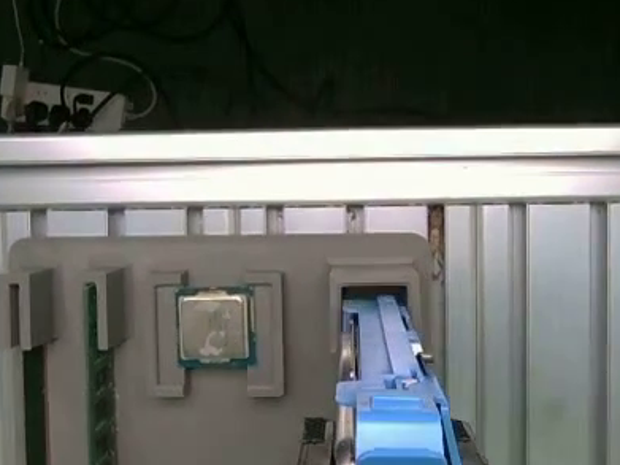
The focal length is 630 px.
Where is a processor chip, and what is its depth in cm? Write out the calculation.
Pixel: (213, 329)
Opposite edges: (213, 289), (217, 365)
Span in the image = √((217 − 213)² + (365 − 289)²) = 76 px
Physical span ≈ 3.6 cm
Distance = focal length × physical span ÷ span in the image = 630 × 3.6 ÷ 76 = 29.8 cm
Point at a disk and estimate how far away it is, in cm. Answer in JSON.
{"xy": [397, 429], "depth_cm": 11.9}
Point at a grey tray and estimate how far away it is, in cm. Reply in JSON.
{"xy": [222, 264], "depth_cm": 29.9}
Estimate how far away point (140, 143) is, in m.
0.309
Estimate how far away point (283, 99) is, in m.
1.122
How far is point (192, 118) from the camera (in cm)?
112.8
